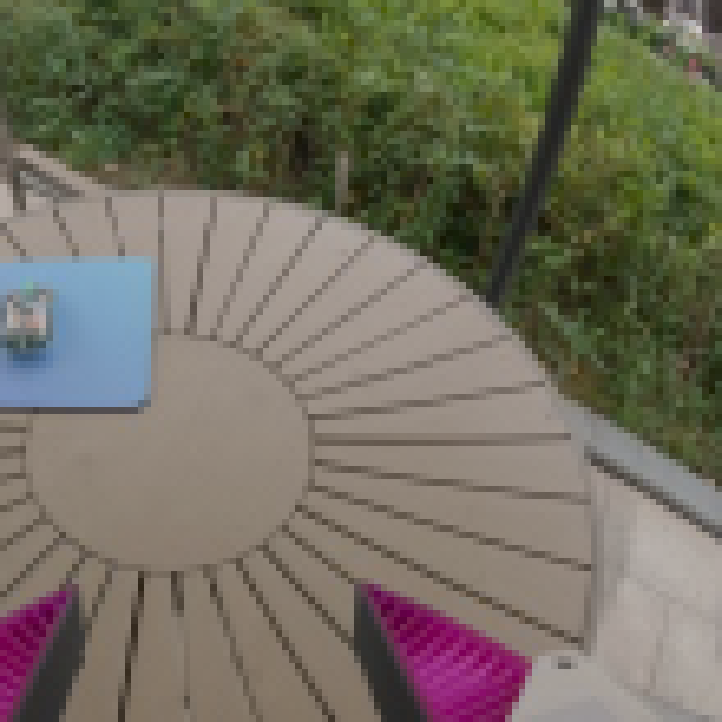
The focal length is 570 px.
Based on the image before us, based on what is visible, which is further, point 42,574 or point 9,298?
point 9,298

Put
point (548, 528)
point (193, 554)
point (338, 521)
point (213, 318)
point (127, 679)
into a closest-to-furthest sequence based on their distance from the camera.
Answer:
point (127, 679), point (193, 554), point (338, 521), point (548, 528), point (213, 318)

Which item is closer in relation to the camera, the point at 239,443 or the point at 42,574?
the point at 42,574

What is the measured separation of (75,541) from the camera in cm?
37.3

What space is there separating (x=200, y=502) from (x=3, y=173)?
0.931m

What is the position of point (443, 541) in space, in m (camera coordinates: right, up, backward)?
(0.073, -0.146, -0.457)

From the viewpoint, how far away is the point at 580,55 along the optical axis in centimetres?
77.8

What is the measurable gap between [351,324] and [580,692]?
20.85 inches

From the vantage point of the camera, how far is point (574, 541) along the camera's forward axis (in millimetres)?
491

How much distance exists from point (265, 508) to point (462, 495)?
175 mm

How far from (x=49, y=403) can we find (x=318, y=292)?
0.315 meters

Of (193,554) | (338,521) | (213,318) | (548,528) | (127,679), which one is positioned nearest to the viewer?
(127,679)

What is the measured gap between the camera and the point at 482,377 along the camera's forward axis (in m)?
0.604

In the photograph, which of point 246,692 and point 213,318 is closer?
point 246,692

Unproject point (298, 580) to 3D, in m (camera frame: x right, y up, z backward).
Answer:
(-0.041, -0.162, -0.404)

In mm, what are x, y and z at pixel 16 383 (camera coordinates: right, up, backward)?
(-304, -19, -447)

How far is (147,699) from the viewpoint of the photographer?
31.2 cm

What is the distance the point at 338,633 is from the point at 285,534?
0.088m

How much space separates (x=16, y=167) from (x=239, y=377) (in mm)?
839

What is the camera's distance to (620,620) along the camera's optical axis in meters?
1.323

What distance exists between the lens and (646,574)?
144.3 cm

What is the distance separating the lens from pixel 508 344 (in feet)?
2.152

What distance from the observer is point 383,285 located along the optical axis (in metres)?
0.673
